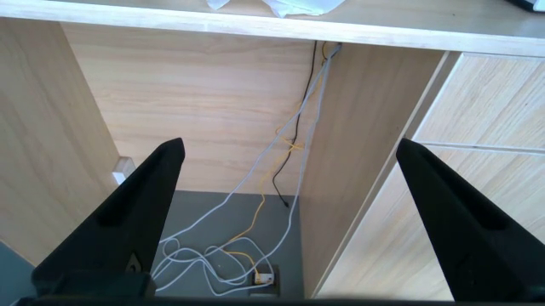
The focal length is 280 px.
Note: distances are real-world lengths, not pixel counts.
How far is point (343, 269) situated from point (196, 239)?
639 millimetres

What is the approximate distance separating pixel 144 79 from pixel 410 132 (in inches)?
30.93

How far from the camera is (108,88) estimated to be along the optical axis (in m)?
0.886

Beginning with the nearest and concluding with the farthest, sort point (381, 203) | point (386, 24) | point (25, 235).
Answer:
point (386, 24) → point (381, 203) → point (25, 235)

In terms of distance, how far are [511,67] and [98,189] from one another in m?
1.093

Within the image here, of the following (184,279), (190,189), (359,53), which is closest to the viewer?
(359,53)

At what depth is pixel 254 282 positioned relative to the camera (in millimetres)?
1022

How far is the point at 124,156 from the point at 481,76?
1.139 meters

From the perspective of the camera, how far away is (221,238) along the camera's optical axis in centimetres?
111.4

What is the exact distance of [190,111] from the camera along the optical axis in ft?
3.100

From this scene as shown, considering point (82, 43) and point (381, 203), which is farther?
point (82, 43)

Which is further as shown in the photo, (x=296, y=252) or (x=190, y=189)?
(x=190, y=189)

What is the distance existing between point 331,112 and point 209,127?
450 mm

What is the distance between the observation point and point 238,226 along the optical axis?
114.7 cm

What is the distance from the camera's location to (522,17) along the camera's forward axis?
0.294 m

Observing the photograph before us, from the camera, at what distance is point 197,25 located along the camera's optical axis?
0.253 meters

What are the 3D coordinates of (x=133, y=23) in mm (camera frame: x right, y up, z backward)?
(-126, 121, -251)

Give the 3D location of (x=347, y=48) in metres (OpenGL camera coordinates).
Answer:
(0.169, 0.257, -0.659)

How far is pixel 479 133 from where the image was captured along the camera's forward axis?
0.347 meters

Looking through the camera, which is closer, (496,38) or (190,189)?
(496,38)

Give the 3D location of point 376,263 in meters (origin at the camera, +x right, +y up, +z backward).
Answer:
(0.232, -0.238, -0.643)

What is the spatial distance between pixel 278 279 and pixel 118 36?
0.929 metres

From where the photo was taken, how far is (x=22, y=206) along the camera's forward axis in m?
0.673
